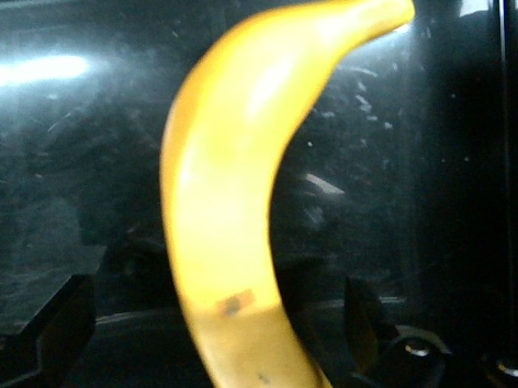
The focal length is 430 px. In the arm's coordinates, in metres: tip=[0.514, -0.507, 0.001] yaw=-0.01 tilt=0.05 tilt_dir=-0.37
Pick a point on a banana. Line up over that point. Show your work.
Banana: pixel (240, 104)
Going straight down, the gripper lands at: (219, 300)
Gap right in the image ≈ 0.009 m
Gap up in the image ≈ 0.076 m
Image right, in the arm's axes = (cos(yaw), sin(yaw)) = (cos(-0.01), sin(-0.01)) = (1.000, -0.010)
Image up, in the arm's axes = (-sin(yaw), cos(yaw)) = (0.010, 1.000)
Move = gap right × image right + gap up × image up = 0.009 × (1.000, -0.010) + 0.076 × (0.010, 1.000) = (0.010, 0.076) m
Goal = tip + move = (0.514, -0.507) + (0.010, 0.076) = (0.524, -0.431) m
Distance to move = √(0.010² + 0.076²) = 0.077 m
Already lined up (within 0.02 m)? 0.077 ≥ 0.02, so no
